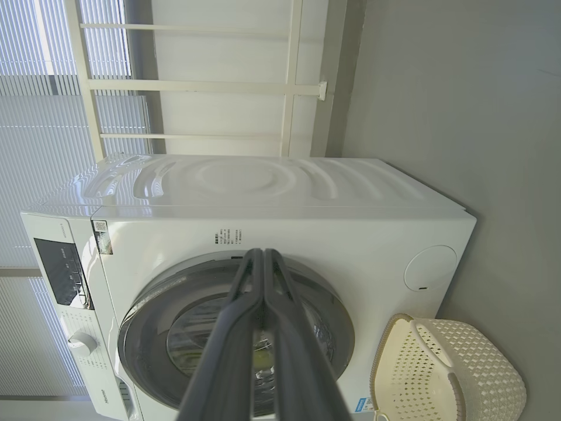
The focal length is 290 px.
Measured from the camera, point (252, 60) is 1121 mm away.
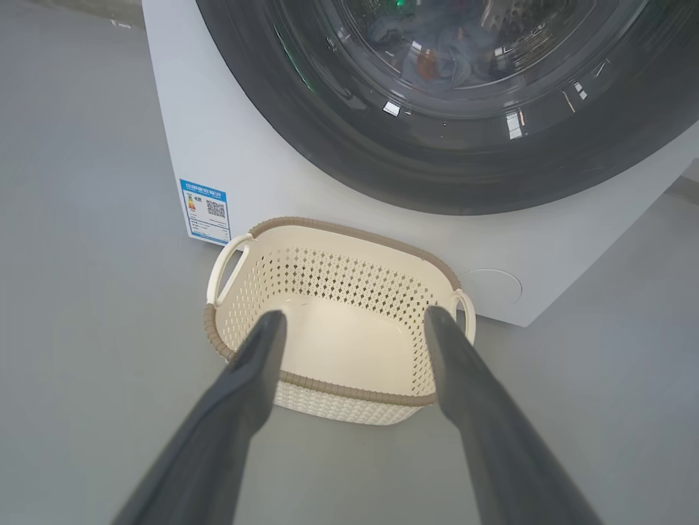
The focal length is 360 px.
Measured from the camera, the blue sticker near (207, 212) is 519 mm away.
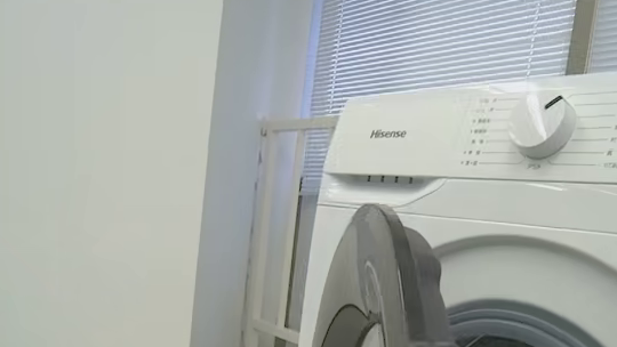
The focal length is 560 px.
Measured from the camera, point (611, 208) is 377 mm away.
